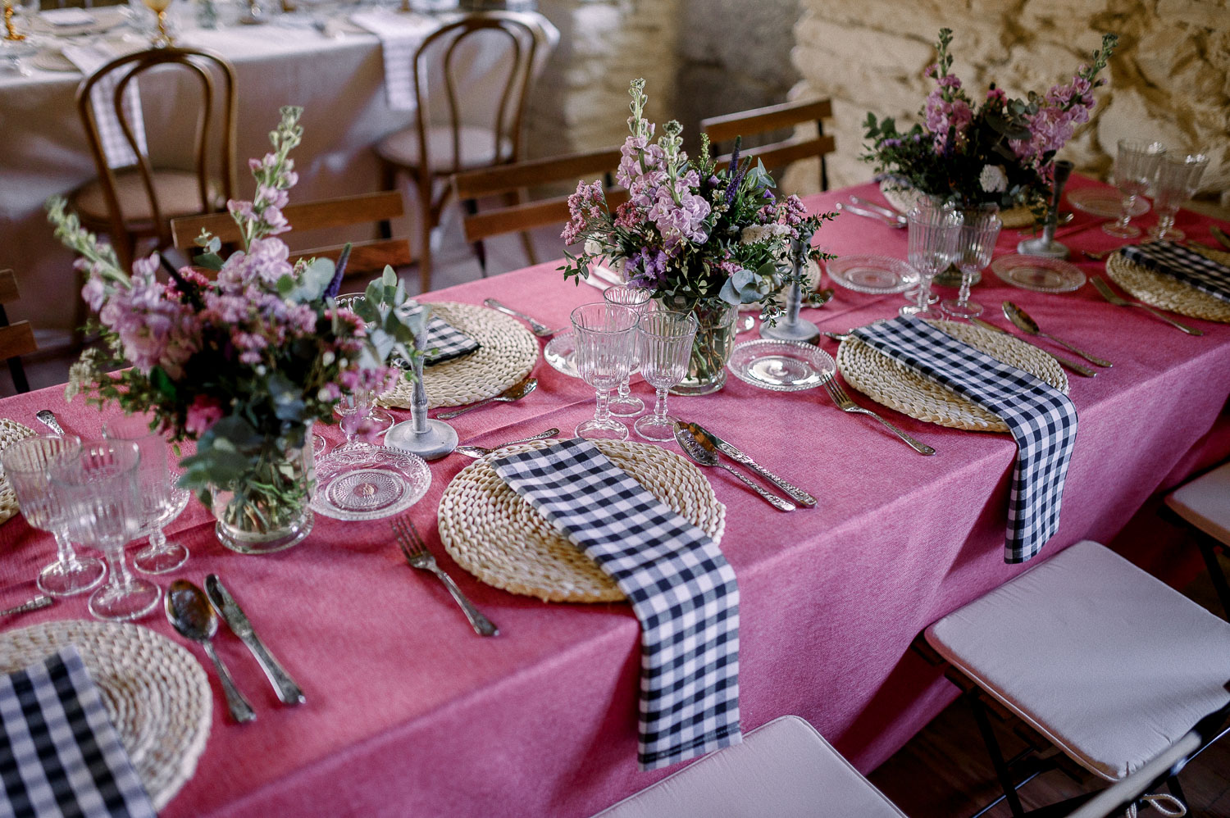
> Depth estimate for the silver knife at (x=1059, y=358), please. Give it in meters. A rough figure will do. Leave out the unit.
2.0
> I need the width of the flower arrangement at (x=236, y=343). Give it in meters. A rough figure will do. Leave out the unit.
0.4
> Please tell me how long the stemmed water goblet at (x=107, y=520) is. Give it in meters. A rough figure will do. Leave out the unit.
0.2
> Please tell me how long the wicker charger plate at (x=538, y=544) is. Give it in meters. A rough figure will do. Leave out the unit.
0.3
> Let me check the distance from the silver spoon at (x=203, y=631) to the silver knife at (x=1059, y=358). Give it in meters. A rough figure will do. Leave out the unit.
1.3
